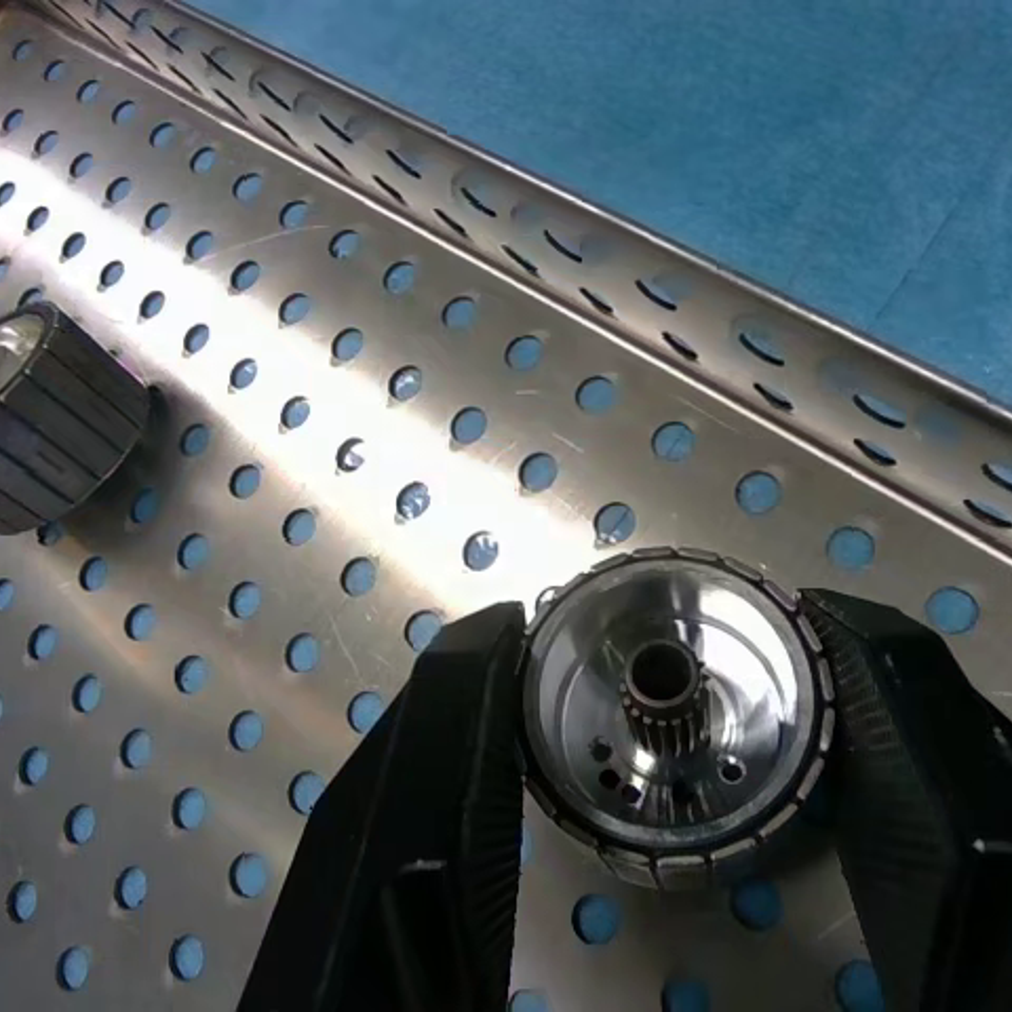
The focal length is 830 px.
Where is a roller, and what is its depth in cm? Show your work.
Position in the image: (677, 717)
Edges: (678, 551), (678, 876)
Apparent size = 876 - 551 = 325 px
Physical size ~ 3.7 cm
Distance from the camera = focal length * physical size / apparent size = 830 * 3.7 / 325 = 9.4 cm
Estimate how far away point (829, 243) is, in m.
0.14
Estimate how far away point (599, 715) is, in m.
0.10
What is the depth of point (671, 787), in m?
0.09
